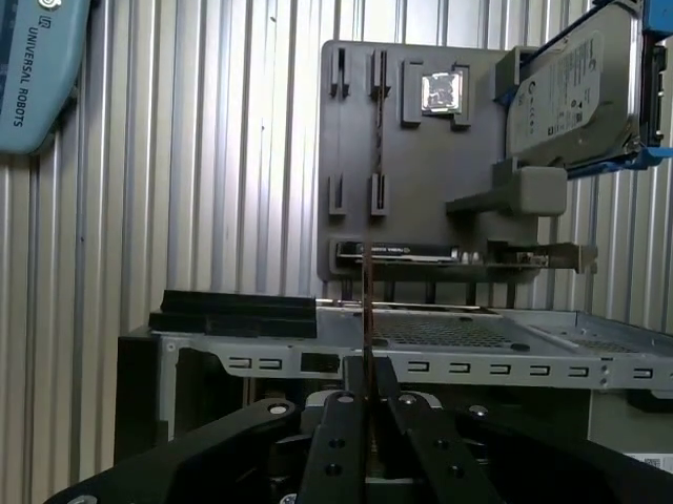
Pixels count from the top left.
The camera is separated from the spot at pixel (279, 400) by 117 mm.
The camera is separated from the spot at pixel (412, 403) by 115 mm.
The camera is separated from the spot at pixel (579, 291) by 401 mm.
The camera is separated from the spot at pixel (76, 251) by 362 mm.
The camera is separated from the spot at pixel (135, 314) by 366 mm.
